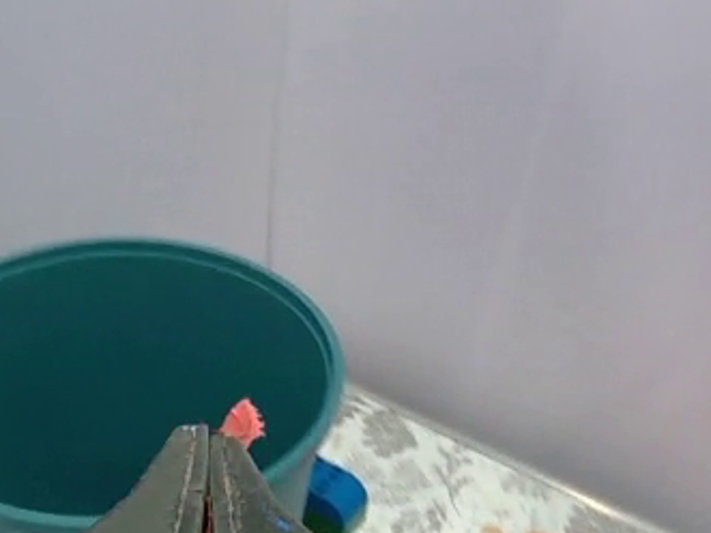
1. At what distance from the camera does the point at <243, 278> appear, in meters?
Roughly 0.526 meters.
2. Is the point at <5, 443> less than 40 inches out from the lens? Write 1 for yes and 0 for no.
1
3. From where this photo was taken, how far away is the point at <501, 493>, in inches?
Depth: 30.3 inches.
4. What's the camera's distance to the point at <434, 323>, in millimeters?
Maybe 840 millimeters.
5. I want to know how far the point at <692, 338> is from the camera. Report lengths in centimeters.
Its depth is about 72.8 centimeters.
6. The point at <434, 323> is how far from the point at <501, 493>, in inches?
Around 6.8 inches.
